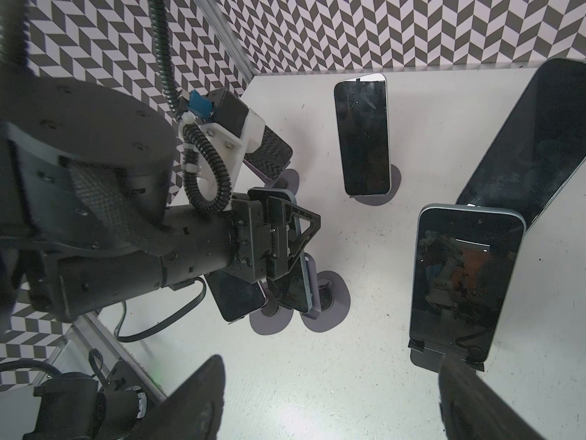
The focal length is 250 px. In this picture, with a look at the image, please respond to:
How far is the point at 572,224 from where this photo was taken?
265 millimetres

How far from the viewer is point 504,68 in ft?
1.35

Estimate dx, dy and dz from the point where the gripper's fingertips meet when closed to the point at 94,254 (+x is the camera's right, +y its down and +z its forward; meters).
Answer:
(-0.113, -0.037, 0.047)

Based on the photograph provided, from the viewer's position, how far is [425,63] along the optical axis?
47.3 cm

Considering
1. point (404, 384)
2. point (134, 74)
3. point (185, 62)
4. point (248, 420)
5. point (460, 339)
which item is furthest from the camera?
point (185, 62)

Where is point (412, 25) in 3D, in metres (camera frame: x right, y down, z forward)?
(0.218, -0.328, 0.437)

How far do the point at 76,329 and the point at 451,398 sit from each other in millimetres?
739

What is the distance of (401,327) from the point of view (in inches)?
11.80

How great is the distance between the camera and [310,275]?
291 mm

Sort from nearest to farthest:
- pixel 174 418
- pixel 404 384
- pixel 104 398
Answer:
pixel 174 418 < pixel 404 384 < pixel 104 398

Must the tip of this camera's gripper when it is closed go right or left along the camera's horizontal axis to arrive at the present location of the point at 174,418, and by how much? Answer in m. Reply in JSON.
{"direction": "left", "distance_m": 0.040}

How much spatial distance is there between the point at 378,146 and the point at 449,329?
227mm

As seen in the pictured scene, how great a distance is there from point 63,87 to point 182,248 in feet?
0.33

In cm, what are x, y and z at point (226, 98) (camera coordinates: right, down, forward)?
(-5.4, -9.4, 21.6)

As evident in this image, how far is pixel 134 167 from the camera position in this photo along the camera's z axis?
119mm

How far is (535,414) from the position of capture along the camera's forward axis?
213 mm

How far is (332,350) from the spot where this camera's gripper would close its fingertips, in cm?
26.1

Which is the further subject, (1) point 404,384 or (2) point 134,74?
(2) point 134,74

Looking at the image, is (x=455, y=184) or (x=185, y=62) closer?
(x=455, y=184)

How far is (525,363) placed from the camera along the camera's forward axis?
9.16 inches

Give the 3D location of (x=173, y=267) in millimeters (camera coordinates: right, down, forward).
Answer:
(-83, 32, 182)

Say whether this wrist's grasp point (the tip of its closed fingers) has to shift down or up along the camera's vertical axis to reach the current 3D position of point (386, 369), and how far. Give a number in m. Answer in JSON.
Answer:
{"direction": "down", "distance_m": 0.118}

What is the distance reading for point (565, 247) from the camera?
0.26 m

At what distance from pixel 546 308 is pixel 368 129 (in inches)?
11.25

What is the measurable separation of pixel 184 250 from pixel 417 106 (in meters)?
0.46

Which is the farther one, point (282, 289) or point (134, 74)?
point (134, 74)

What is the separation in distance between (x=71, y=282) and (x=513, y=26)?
1.982 feet
